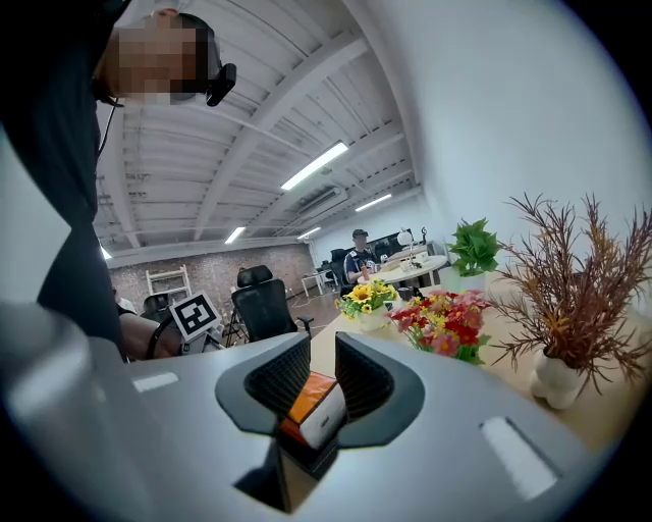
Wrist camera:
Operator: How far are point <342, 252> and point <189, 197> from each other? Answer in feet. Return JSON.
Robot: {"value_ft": 10.8}
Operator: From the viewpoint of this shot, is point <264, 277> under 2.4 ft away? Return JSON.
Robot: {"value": false}
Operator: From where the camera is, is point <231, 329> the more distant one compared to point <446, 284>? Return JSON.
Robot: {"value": true}
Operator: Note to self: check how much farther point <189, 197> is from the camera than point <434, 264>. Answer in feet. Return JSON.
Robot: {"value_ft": 3.8}
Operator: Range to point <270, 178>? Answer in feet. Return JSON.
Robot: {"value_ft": 9.9}
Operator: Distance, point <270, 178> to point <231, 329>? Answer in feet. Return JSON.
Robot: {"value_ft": 10.0}
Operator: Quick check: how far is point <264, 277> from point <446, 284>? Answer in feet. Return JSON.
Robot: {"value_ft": 4.9}
